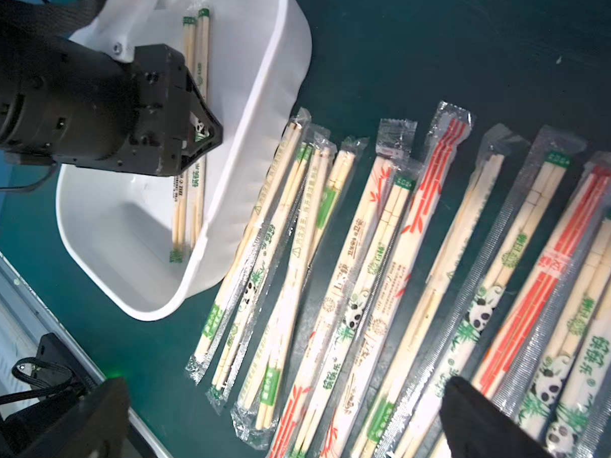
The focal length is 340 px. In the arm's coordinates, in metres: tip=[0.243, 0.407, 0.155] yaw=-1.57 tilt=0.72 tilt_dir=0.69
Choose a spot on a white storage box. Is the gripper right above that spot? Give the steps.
White storage box: at (114, 211)
Where the gripper would land: (384, 314)
Offset right in the image: about -0.241 m
Offset up in the image: about 0.067 m
Image right, in the arm's axes = (cos(yaw), sin(yaw)) = (cos(-1.57), sin(-1.57)) = (0.001, -1.000)
Image up, in the arm's axes = (-sin(yaw), cos(yaw)) = (1.000, 0.001)
Move = offset right * image right + offset up * image up = -0.241 * (0.001, -1.000) + 0.067 * (1.000, 0.001) = (0.067, 0.241) m
Goal = tip + move = (0.243, 0.407) + (0.067, 0.241) = (0.310, 0.648) m
Distance to move = sqrt(0.067^2 + 0.241^2) = 0.250 m
Lined up (within 0.02 m)? 0.250 >= 0.02, so no
